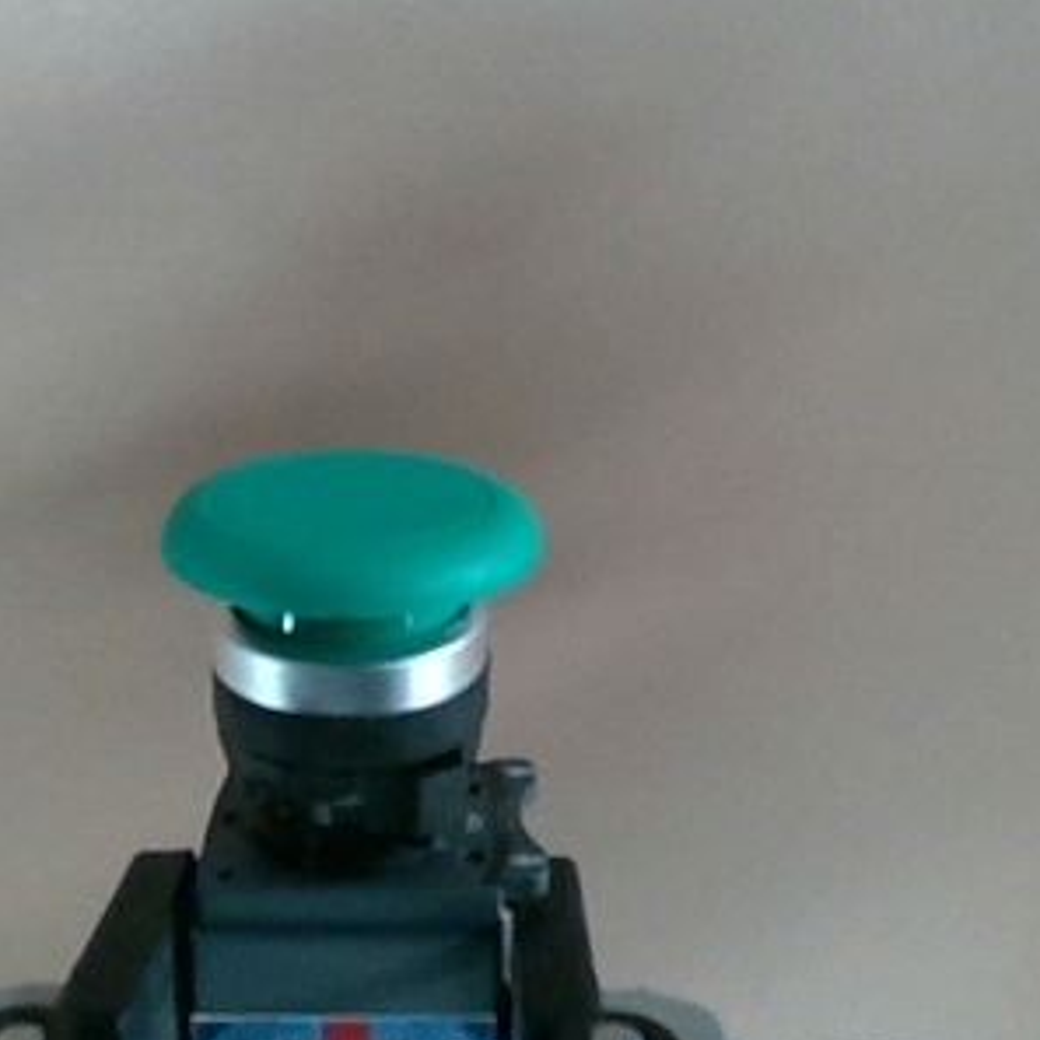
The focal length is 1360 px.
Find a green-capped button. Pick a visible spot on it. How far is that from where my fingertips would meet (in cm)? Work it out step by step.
Where the fingertips would meet: at (361, 940), depth ≈ 16.4 cm
Green-capped button: at (351, 555), depth ≈ 13.6 cm
Forward = object depth − fingertip depth = 13.6 − 16.4 = -2.8 cm
Right of the fingertips ≈ 0.1 cm
Down from the fingertips ≈ -4.9 cm
Distance = √(forward² + right² + down²) = √((-2.8)² + 0.1² + (-4.9)²) = 5.6 cm
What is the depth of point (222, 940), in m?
0.140
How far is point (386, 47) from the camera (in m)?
0.280
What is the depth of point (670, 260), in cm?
29.9
